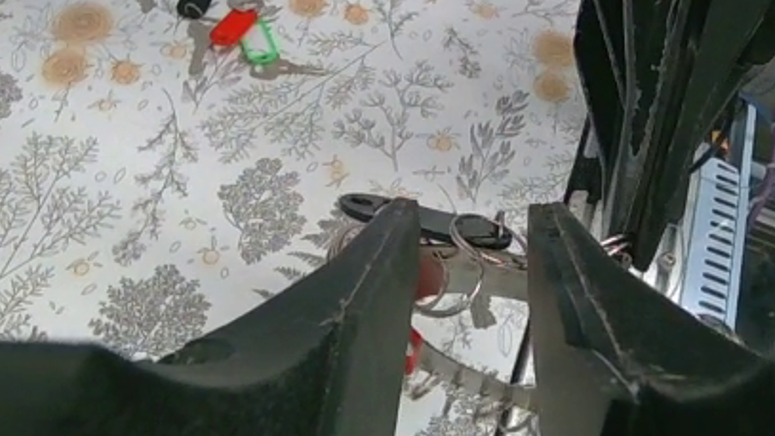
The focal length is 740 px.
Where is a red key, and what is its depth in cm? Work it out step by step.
Pixel: (229, 31)
Edges: (216, 44), (252, 9)
Size in the image = sqrt((252 - 216)**2 + (44 - 9)**2) = 50 px
Physical size ~ 3.9 cm
Distance from the camera = focal length * physical size / size in the image = 740 * 3.9 / 50 = 57.7 cm
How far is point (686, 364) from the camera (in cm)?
7.0
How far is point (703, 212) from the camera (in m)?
0.545
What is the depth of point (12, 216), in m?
0.440
